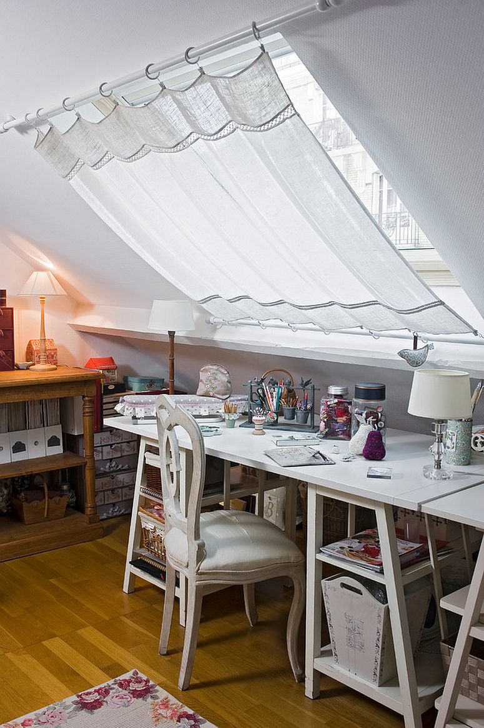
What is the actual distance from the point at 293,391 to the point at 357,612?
106 centimetres

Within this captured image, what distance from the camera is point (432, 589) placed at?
2.26 m

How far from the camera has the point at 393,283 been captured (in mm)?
2354

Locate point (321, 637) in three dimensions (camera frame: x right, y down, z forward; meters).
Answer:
(0.30, 1.02, 2.71)

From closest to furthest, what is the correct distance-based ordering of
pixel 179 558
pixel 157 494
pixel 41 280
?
pixel 179 558 < pixel 157 494 < pixel 41 280

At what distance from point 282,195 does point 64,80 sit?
851 millimetres

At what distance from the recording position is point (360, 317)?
2.63 m

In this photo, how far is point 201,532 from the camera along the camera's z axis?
7.95 feet

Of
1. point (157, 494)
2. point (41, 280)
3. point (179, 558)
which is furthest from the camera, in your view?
point (41, 280)

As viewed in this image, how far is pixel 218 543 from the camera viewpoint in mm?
2354

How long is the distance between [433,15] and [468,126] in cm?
29

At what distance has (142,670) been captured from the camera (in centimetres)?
245

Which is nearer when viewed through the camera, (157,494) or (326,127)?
(326,127)

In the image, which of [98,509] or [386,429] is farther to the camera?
[98,509]

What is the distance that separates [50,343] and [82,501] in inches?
35.1

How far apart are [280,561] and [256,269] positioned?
1.09m

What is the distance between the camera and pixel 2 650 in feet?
8.51

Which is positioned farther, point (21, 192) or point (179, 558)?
point (21, 192)

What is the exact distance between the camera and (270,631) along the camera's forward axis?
2723 mm

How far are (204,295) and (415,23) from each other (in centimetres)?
180

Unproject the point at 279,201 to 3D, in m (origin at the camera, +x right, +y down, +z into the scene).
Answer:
(0.13, -0.55, 2.46)

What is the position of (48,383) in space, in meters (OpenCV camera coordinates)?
(-0.94, 0.10, 3.55)

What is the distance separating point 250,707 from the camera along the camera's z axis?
2.24m
